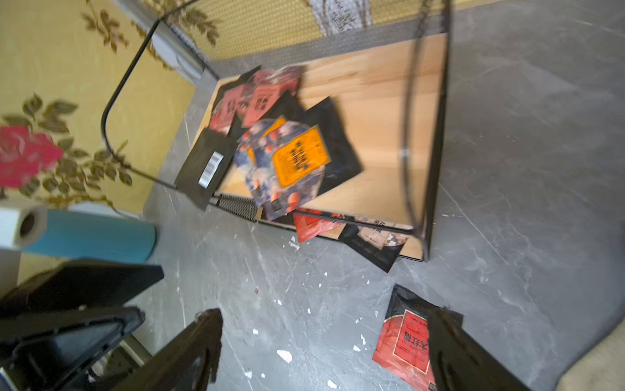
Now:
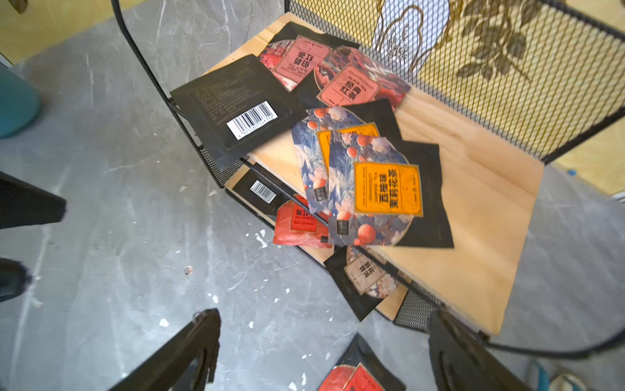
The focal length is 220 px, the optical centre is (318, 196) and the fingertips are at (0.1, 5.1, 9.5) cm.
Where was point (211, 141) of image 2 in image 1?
[196, 198]
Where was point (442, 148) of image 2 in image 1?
[341, 94]
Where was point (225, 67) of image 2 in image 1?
[193, 148]
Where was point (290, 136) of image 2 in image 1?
[234, 164]
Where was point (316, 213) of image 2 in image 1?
[263, 205]
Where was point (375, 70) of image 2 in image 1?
[274, 75]
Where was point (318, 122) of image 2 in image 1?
[246, 143]
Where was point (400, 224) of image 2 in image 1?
[315, 178]
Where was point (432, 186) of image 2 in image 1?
[335, 132]
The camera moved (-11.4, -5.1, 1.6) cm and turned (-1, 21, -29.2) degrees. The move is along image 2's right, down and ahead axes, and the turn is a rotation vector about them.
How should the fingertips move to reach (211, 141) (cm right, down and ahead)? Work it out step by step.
In image 1: (196, 198)
Lens distortion: small
With the camera's turn undone = (196, 198) rotated by (1, -21, 29.2) degrees = (83, 89)
Shift in x = 83 − 211 = -128 px
Pixels from centre = 83 − 318 = -235 px
Depth = (focal length × move right − pixels from centre × move ahead) ÷ shift = (220 × (-11.4) − (-235) × 1.6) ÷ (-128) = (-2508 − (-376)) ÷ (-128) = -2132 ÷ (-128) = 16.7 cm
Right of the camera ≈ -8.2 cm
Down from the camera ≈ -3.9 cm
From the fingertips = (right, down, depth) − fingertips = (-8.2, -3.9, 16.7) − (0.1, 5.1, 9.5) = (-8.3, -9.0, 7.2) cm
If I closed now, would that point be between the fingertips? no
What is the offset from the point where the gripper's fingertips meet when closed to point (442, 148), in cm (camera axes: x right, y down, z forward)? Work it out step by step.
In image 1: (341, 94)
Lens distortion: small
With the camera's turn undone = (341, 94) rotated by (1, -21, 29.2) degrees = (311, 95)
Shift in x = 311 − 442 = -131 px
Pixels from centre = 311 − 318 = -7 px
Depth = (focal length × move right − pixels from centre × move ahead) ÷ shift = (220 × (-11.4) − (-7) × 1.6) ÷ (-131) = (-2508 − (-11.2)) ÷ (-131) = -2496.8 ÷ (-131) = 19.1 cm
Right of the camera ≈ 10.7 cm
Down from the camera ≈ -3.9 cm
From the fingertips = (right, down, depth) − fingertips = (10.7, -3.9, 19.1) − (0.1, 5.1, 9.5) = (10.6, -9.0, 9.6) cm
If I closed now, would that point be between the fingertips? no
